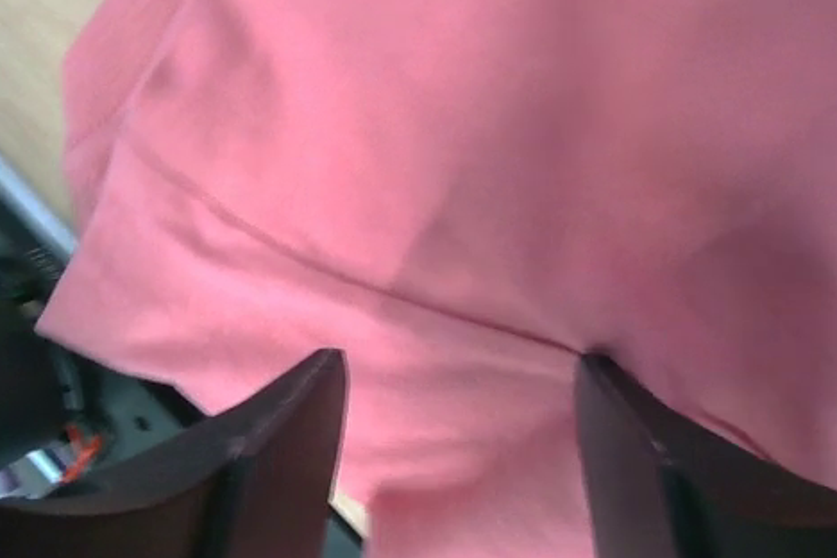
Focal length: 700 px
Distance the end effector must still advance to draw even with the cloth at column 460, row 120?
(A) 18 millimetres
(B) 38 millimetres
B
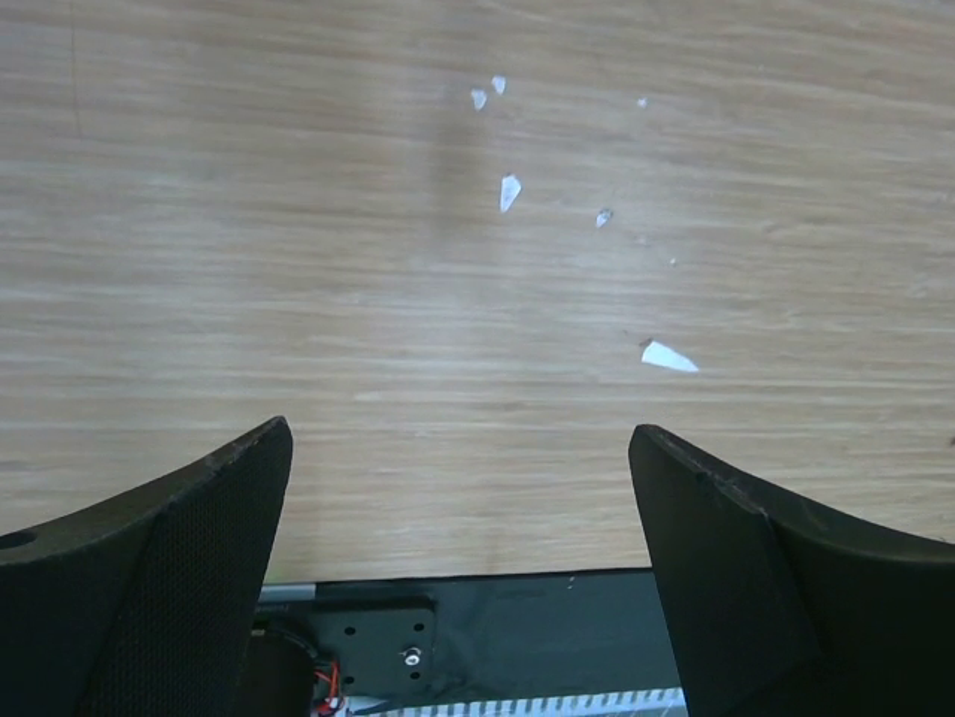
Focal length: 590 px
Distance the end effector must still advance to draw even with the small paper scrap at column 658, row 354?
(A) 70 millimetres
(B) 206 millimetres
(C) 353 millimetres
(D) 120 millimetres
D
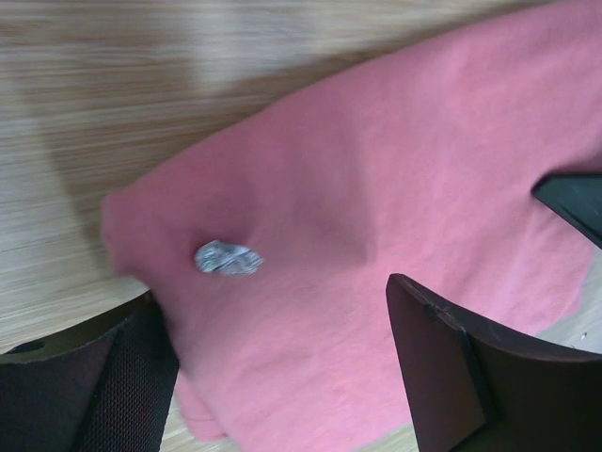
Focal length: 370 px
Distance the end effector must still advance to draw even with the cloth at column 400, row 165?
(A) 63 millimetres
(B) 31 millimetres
B
